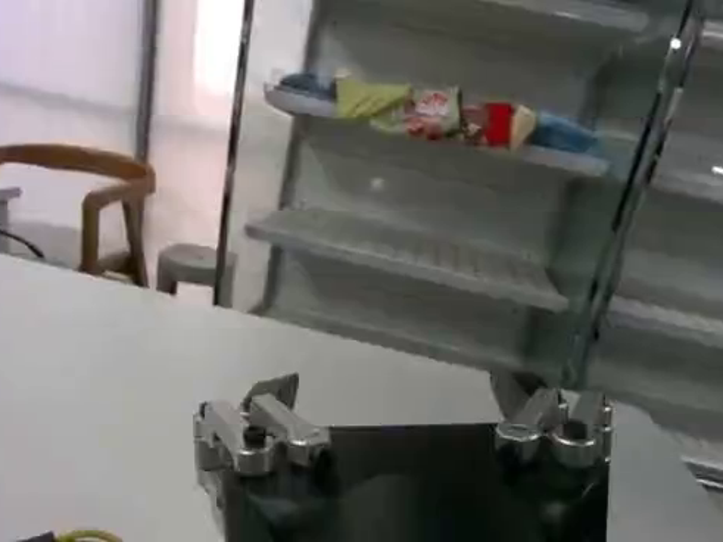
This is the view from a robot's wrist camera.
Looking at the point at x=156, y=133 and the point at x=485, y=214, the camera sits closer to the point at x=485, y=214.
Depth comparison of the point at x=380, y=361 and the point at x=114, y=171: the farther is the point at x=114, y=171.
The z-distance from the camera to the point at x=502, y=321 is 1.6 m.
The distance separating the point at x=380, y=361 and the point at x=114, y=171 is roughly 1.7 m.
The camera is separated from the point at x=74, y=257 by 1.6 m.
From the lens, the point at x=6, y=148 is about 1.7 m away.
The estimated distance from the point at x=74, y=257 to the point at x=6, y=148 is 0.5 m.
